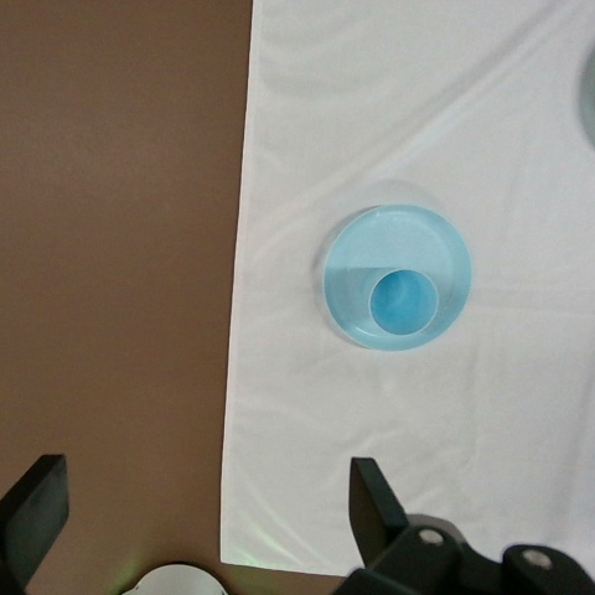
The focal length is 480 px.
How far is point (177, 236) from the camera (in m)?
0.609
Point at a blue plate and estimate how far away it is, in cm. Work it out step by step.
Pixel: (392, 236)
Opposite edges: (324, 277), (470, 277)
Apparent size = 470 - 324 = 146 px
Real size ≈ 18.6 cm
Distance from the camera = focal length · real size / apparent size = 480 · 18.6 / 146 = 61.2 cm
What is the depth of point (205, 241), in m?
0.610
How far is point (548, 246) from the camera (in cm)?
60.0
